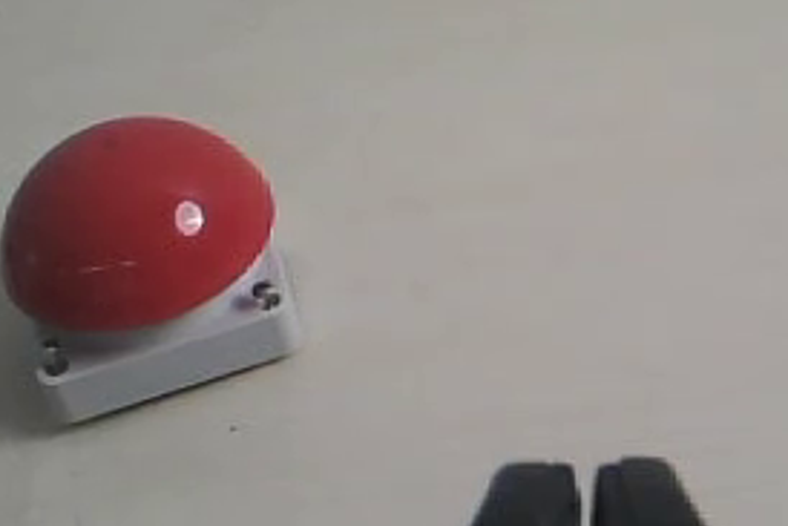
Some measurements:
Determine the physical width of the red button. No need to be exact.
~8 centimeters.
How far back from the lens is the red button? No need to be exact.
~45 centimeters.
